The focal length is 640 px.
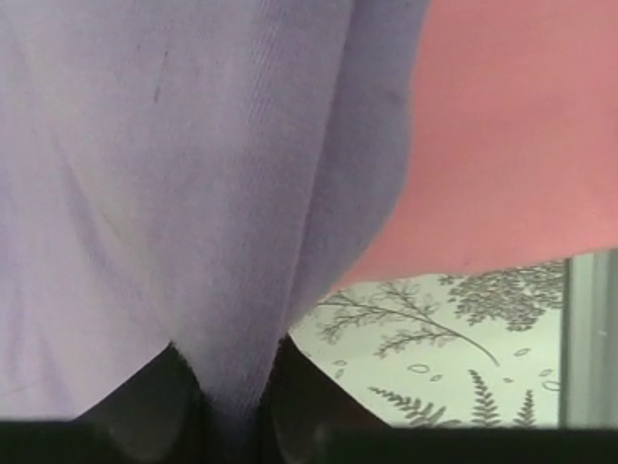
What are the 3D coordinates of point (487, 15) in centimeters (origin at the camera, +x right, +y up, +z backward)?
(5.5, 6.8, -20.5)

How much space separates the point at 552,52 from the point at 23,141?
168 mm

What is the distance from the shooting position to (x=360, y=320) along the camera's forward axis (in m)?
0.27

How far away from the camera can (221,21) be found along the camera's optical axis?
108 mm

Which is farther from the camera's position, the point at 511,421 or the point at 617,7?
the point at 511,421

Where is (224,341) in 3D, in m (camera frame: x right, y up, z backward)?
(-0.014, -0.019, -0.107)

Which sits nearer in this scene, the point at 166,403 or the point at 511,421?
the point at 166,403

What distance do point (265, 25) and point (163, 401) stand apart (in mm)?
61

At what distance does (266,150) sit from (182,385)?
0.125ft

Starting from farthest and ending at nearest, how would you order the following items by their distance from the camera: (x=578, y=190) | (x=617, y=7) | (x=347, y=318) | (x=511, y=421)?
(x=511, y=421) → (x=347, y=318) → (x=578, y=190) → (x=617, y=7)

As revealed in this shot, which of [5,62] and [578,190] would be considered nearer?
[5,62]

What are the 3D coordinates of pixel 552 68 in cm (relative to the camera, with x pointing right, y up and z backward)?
(7.9, 5.4, -21.8)

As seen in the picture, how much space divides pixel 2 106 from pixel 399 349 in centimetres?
18.5

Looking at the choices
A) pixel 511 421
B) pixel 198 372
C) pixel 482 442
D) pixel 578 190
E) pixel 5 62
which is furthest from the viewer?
pixel 511 421

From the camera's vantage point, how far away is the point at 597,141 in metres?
0.23

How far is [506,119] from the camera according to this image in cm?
22.2

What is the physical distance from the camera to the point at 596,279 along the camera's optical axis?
281mm

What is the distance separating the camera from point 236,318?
0.11 meters

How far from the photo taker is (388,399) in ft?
0.94

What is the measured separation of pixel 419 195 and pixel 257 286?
128 millimetres

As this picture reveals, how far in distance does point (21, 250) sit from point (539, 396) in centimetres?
22.6

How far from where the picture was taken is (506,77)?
21.6 cm

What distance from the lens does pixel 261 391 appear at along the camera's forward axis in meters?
0.09
